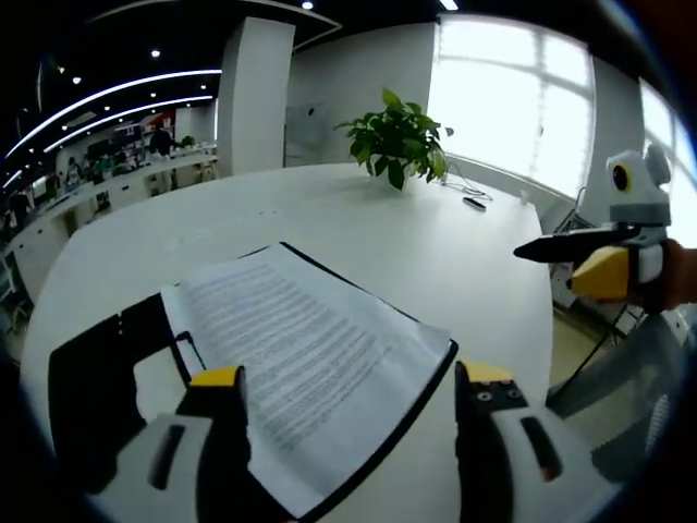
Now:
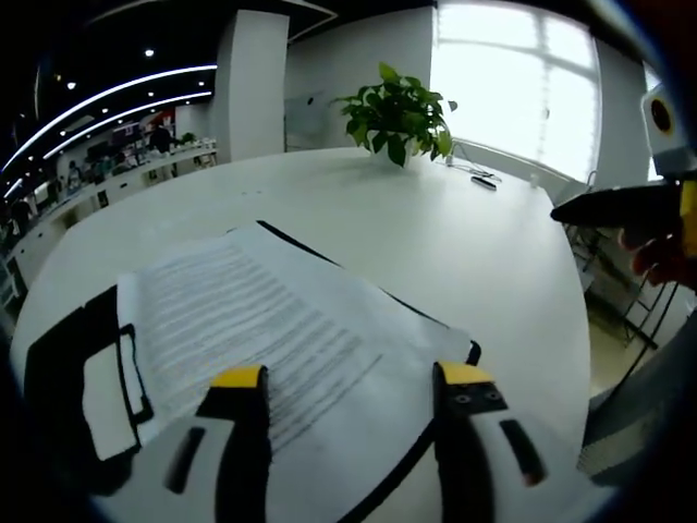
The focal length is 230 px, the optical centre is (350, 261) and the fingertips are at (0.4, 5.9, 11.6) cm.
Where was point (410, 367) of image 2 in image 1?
[405, 361]
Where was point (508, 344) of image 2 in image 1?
[487, 345]
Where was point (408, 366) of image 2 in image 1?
[404, 360]
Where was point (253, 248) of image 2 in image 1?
[282, 268]
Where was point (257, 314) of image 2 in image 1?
[298, 322]
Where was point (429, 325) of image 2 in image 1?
[423, 330]
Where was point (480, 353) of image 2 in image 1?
[458, 349]
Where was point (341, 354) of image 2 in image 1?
[357, 355]
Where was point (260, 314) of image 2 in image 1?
[301, 321]
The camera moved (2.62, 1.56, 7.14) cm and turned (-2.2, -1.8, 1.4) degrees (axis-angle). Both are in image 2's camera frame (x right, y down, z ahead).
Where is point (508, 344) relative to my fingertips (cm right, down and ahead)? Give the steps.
Match in image 1: (487, 345)
Lens distortion: too large to triangulate
Depth ≈ 15.0 cm
Right of the camera ≈ 13.2 cm
Down from the camera ≈ 7.0 cm
Offset = (right, down, depth) - fingertips = (13.2, 7.0, 15.0) - (0.4, 5.9, 11.6) = (12.8, 1.1, 3.4) cm
Between the fingers? no
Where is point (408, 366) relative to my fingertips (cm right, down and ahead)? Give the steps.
Match in image 1: (404, 360)
Lens distortion: too large to triangulate
Depth ≈ 12.7 cm
Right of the camera ≈ 3.6 cm
Down from the camera ≈ 6.5 cm
Offset = (right, down, depth) - fingertips = (3.6, 6.5, 12.7) - (0.4, 5.9, 11.6) = (3.2, 0.6, 1.1) cm
Between the fingers? maybe
